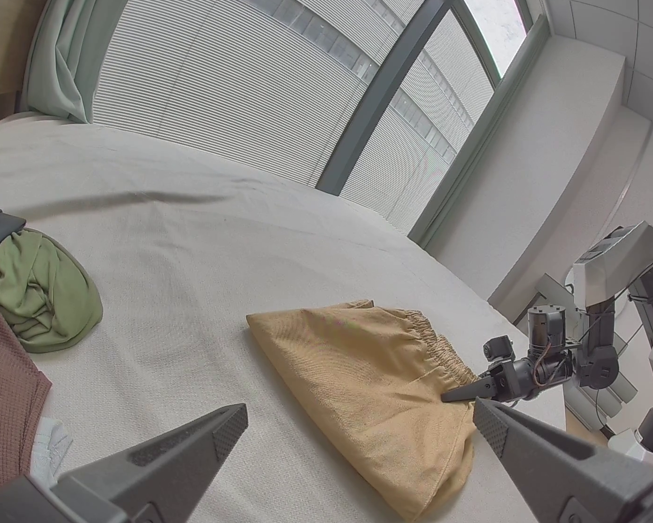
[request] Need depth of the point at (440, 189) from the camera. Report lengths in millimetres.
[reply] The depth is 1854 millimetres.
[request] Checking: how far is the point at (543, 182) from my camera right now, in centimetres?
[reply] Roughly 139.9 centimetres.
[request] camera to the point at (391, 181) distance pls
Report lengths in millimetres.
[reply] I'd say 1677 millimetres.
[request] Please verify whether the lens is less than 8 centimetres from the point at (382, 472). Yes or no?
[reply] no
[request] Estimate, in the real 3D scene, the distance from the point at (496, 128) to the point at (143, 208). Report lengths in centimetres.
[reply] Around 235.8 centimetres.
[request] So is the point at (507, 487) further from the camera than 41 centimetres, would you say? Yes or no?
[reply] no
